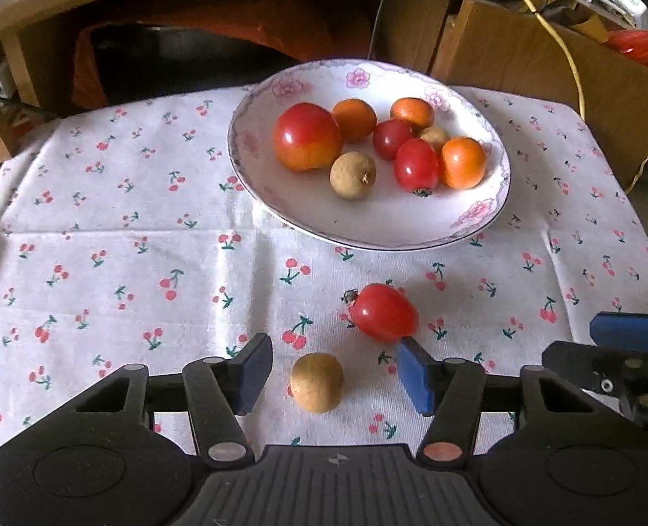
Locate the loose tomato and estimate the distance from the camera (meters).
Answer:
(383, 312), 0.166 meters

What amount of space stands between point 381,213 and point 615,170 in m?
0.468

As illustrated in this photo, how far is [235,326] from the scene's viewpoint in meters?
0.176

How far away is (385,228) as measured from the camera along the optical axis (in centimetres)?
20.4

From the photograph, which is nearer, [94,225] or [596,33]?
[94,225]

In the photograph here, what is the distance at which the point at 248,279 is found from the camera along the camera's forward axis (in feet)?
0.624

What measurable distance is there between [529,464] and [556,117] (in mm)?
366

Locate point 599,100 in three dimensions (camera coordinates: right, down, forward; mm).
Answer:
(322, -192, 307)

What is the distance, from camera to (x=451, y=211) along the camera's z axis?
21.0 centimetres

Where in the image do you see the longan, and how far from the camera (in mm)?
(316, 382), 149 mm

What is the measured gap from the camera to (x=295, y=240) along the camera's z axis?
0.207 metres

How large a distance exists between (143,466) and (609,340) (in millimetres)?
191

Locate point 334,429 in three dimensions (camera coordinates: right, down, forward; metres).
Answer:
(0.004, 0.077, 0.157)

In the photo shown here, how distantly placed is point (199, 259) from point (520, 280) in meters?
0.192

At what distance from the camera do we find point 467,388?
8.3 centimetres

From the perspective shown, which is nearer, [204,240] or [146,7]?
[204,240]

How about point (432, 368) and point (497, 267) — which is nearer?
point (432, 368)

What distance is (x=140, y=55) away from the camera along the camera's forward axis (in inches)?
11.64

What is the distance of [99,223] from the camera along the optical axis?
0.203 meters

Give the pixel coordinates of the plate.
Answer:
(373, 233)

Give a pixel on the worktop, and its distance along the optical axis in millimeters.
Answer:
[94,248], 193 millimeters
